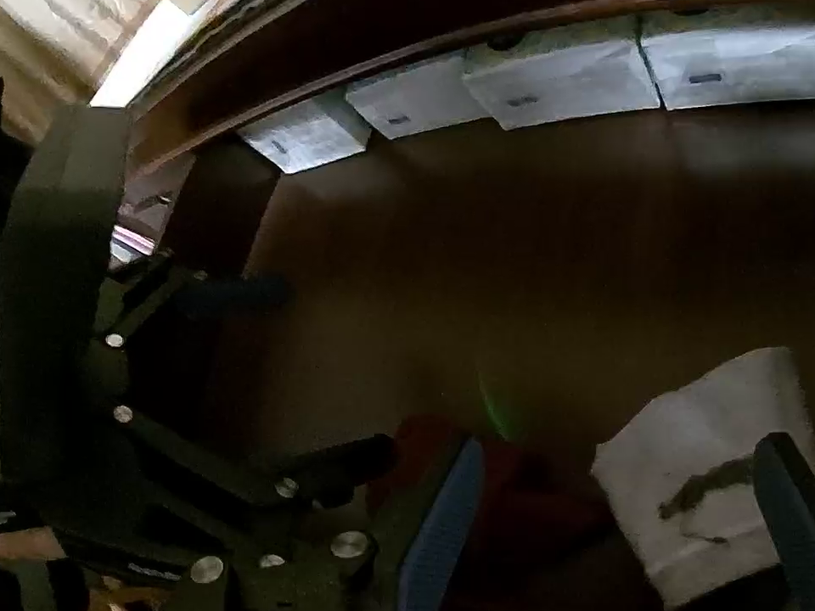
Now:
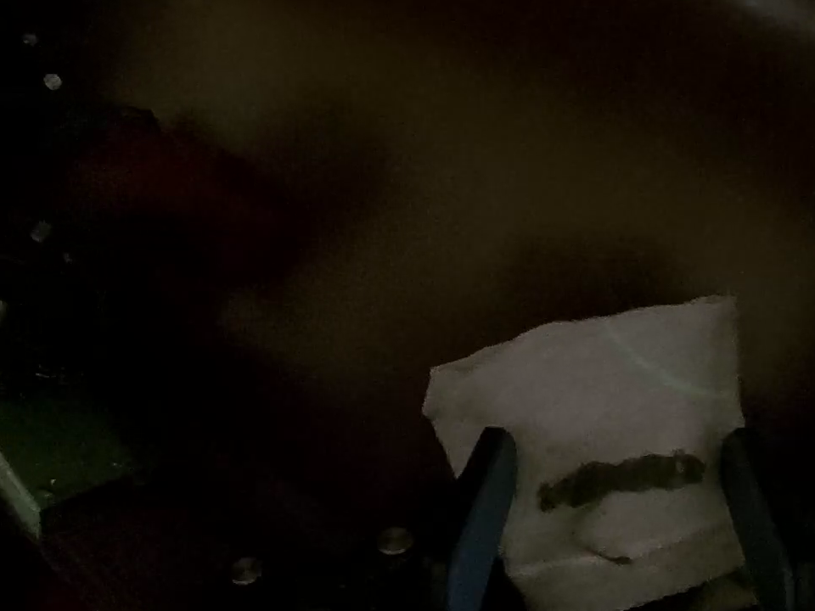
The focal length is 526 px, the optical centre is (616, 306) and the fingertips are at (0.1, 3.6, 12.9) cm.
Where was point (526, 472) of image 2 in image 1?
[650, 496]
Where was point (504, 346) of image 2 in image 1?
[635, 417]
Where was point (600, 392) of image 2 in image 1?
[695, 427]
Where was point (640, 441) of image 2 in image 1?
[723, 453]
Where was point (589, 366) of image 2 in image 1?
[686, 411]
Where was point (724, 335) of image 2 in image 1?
[783, 369]
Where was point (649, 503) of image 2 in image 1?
[734, 496]
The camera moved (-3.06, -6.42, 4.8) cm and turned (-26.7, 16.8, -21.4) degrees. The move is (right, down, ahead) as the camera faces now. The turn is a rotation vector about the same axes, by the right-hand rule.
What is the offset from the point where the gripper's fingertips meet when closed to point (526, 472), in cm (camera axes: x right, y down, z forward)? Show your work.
Match in image 1: (650, 496)
Lens distortion: small
With the camera's turn undone = (650, 496) rotated by (26.7, -16.8, 21.4) degrees = (471, 219)
Parallax in y = 219 − 472 = -253 px
Pixels from centre = 219 − 306 = -87 px
Depth = (focal length × move down − pixels from centre × move ahead) ÷ parallax = (526 × (-6.42) − (-87) × 4.8) ÷ (-253) = (-3376.92 − (-417.6)) ÷ (-253) = -2959.32 ÷ (-253) = 11.7 cm
Right of the camera ≈ -2.1 cm
Down from the camera ≈ 3.9 cm
Offset = (right, down, depth) − fingertips = (-2.1, 3.9, 11.7) − (0.1, 3.6, 12.9) = (-2.2, 0.3, -1.2) cm
Between the fingers? maybe
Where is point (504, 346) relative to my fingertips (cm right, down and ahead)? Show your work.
Match in image 1: (635, 417)
Lens distortion: small
With the camera's turn undone = (635, 417) rotated by (26.7, -16.8, 21.4) degrees = (481, 139)
Parallax in y = 139 − 346 = -207 px
Pixels from centre = 139 − 306 = -167 px
Depth = (focal length × move down − pixels from centre × move ahead) ÷ parallax = (526 × (-6.42) − (-167) × 4.8) ÷ (-207) = (-3376.92 − (-801.6)) ÷ (-207) = -2575.32 ÷ (-207) = 12.4 cm
Right of the camera = (x − centre x) × depth ÷ focal length = (504 − 616) × 12.4 ÷ 526 = -2.6 cm
Down from the camera = (y − centre y) × depth ÷ focal length = (346 − 306) × 12.4 ÷ 526 = 0.9 cm
Offset = (right, down, depth) − fingertips = (-2.6, 0.9, 12.4) − (0.1, 3.6, 12.9) = (-2.7, -2.7, -0.5) cm
Between the fingers? no
